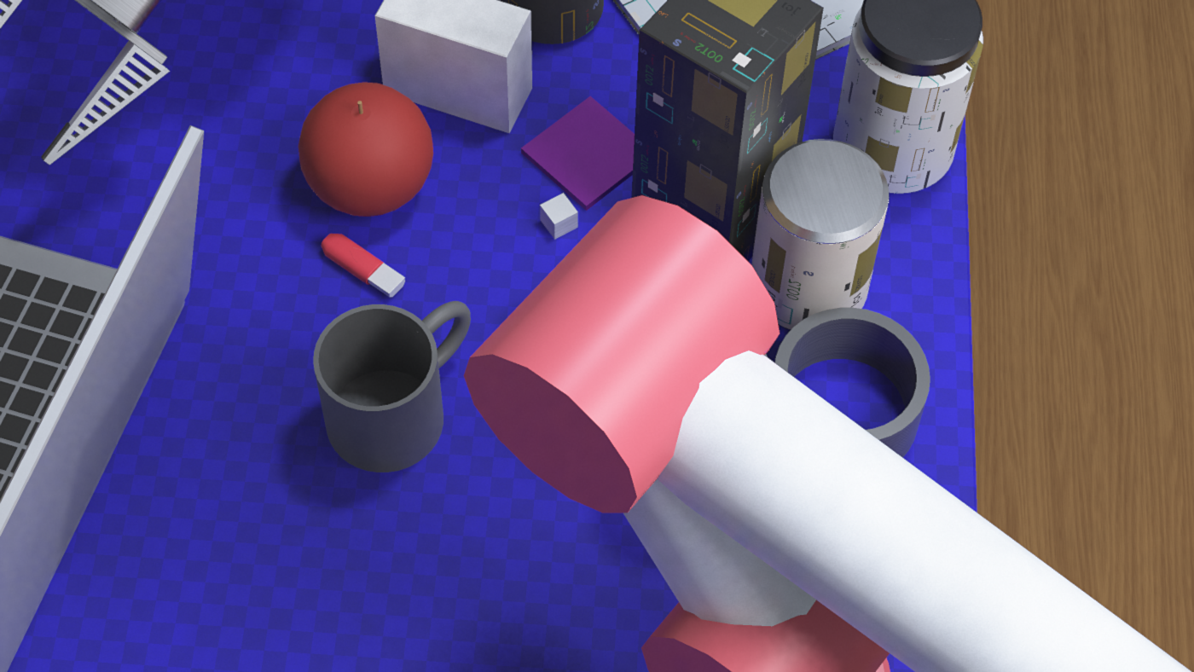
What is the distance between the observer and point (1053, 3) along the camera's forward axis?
2312 millimetres

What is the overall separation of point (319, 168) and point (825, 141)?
310mm

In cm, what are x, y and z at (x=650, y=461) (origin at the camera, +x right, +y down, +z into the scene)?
(2.4, 5.7, 97.6)

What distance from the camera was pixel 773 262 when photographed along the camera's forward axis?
1295 mm

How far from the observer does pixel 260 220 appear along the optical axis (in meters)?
1.384

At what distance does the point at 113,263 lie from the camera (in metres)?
1.365

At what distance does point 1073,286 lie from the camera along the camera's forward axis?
2130 millimetres

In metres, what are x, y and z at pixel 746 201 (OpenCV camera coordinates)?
(0.089, -0.080, 1.297)

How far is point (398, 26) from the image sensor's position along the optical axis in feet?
4.487

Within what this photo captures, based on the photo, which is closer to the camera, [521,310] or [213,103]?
[521,310]

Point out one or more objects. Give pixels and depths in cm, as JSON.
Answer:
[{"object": "plug", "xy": [362, 263], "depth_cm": 135.3}, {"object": "mug", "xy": [382, 374], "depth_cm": 132.2}]

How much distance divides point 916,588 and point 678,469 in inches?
4.80

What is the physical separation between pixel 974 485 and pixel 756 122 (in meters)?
0.258

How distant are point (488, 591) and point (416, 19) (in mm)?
368

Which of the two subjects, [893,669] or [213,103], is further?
[213,103]

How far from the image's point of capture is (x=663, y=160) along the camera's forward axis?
129.2 centimetres

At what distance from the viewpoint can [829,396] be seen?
1323 millimetres
